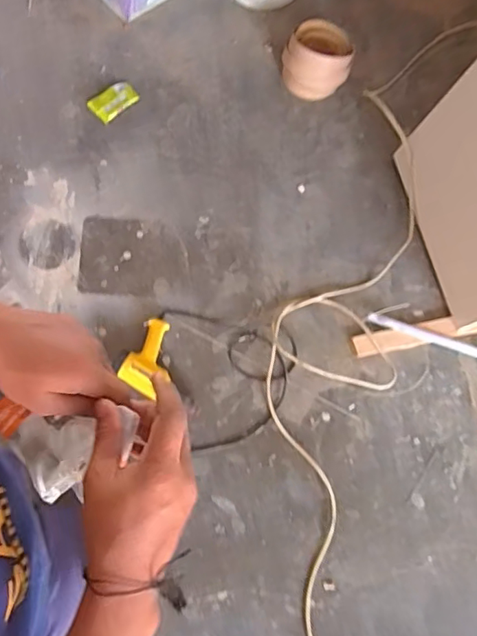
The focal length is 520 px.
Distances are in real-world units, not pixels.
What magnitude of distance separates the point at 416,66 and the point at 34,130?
1284 millimetres

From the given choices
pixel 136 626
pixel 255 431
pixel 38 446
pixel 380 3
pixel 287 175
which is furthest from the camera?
pixel 380 3

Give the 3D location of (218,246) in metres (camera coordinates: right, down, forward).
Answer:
(-0.081, -0.218, 1.545)

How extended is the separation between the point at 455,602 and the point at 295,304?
0.772 m

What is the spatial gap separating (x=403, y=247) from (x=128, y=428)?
138.1 centimetres

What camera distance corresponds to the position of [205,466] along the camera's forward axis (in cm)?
137.7

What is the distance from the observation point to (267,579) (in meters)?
1.359

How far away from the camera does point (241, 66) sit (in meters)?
1.761

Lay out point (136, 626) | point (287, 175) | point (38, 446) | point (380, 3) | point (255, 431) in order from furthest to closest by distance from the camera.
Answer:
point (380, 3) > point (287, 175) > point (255, 431) > point (38, 446) > point (136, 626)

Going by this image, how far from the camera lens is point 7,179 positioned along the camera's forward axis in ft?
4.780

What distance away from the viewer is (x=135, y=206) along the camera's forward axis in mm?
1523

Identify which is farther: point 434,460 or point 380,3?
point 380,3

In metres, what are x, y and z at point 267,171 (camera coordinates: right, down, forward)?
(0.064, -0.464, 1.648)

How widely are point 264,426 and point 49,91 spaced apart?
123.5cm

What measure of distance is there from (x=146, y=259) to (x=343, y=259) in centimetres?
56.1

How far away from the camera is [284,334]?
150.8cm

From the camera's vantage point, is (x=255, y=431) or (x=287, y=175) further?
(x=287, y=175)

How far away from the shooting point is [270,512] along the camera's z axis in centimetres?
139.1

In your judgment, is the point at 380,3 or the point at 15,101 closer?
the point at 15,101

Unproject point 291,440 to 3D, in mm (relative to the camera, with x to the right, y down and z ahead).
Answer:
(103, 296, 1441)

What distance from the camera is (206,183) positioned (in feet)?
5.201

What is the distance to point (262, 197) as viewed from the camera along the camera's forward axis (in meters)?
1.619

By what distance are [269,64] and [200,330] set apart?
0.968 m
